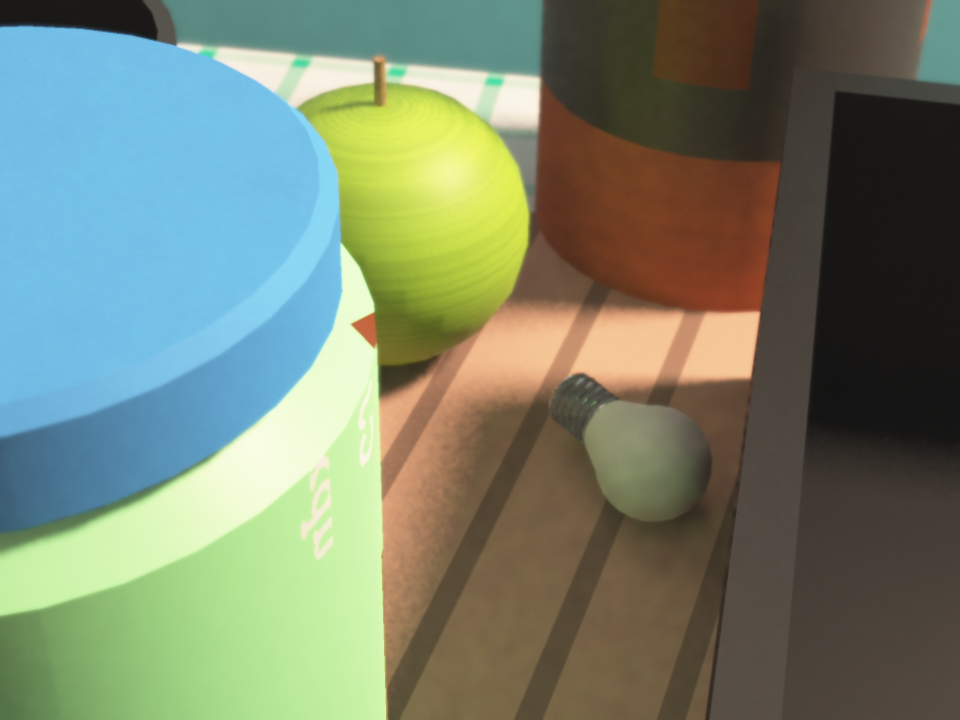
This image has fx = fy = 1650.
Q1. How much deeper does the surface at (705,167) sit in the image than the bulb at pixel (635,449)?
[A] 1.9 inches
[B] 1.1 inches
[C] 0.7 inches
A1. A

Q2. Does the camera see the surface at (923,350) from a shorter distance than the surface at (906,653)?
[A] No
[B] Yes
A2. A

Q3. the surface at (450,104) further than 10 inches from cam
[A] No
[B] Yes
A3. B

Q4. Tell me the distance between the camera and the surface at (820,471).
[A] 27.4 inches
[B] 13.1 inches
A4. B

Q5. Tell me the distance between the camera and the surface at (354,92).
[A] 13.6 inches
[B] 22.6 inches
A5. A

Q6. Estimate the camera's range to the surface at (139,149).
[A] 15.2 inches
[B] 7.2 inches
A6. B

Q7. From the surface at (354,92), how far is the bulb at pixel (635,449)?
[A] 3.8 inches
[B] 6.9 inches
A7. A

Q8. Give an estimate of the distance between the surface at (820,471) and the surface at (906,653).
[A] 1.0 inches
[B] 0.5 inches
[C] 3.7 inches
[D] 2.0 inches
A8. D

